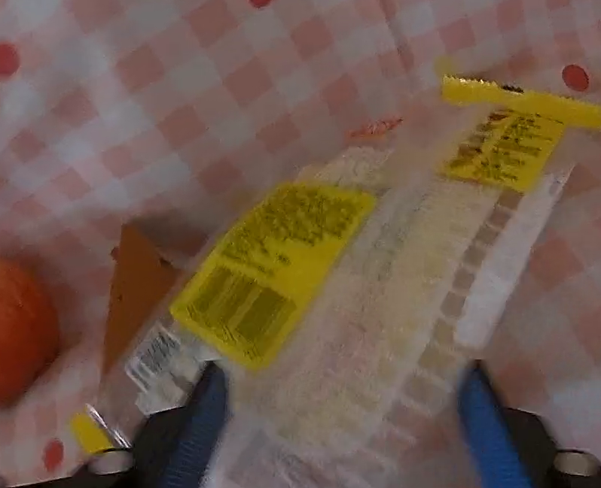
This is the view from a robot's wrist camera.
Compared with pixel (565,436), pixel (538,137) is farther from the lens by 2.2 inches.
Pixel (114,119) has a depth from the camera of 6.2 inches.
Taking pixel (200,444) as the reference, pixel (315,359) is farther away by 1.3 inches.
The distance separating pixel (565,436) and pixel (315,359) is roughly 2.8 inches.
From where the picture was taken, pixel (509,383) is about 4.4 inches away.
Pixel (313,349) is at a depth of 5.1 inches.
